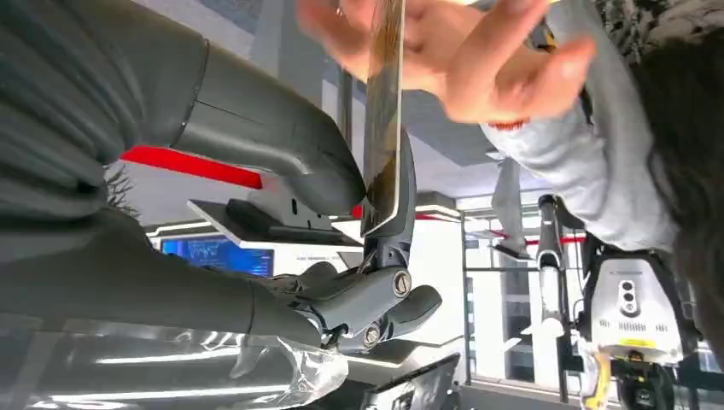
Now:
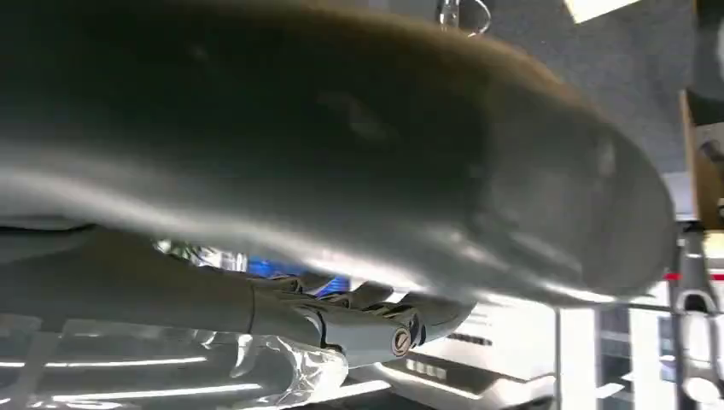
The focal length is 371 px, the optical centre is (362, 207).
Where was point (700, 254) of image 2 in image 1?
[551, 221]
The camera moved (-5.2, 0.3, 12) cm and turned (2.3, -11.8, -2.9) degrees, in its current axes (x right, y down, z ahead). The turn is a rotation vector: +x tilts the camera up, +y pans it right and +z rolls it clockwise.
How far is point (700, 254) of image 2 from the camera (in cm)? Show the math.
Match in image 1: (551, 221)
Lens distortion: small
Corrected for the turn = (551, 221) rotated by (-2.3, 11.8, 2.9) degrees = (659, 252)
Disparity in x = 659 − 700 = -41 px
Pixels from centre = 659 − 362 = 297 px
Depth = (focal length × move right − pixels from centre × move ahead) ÷ disparity = (371 × (-5.2) − 297 × 12) ÷ (-41) = (-1929.2 − 3564) ÷ (-41) = -5493.2 ÷ (-41) = 134.0 cm
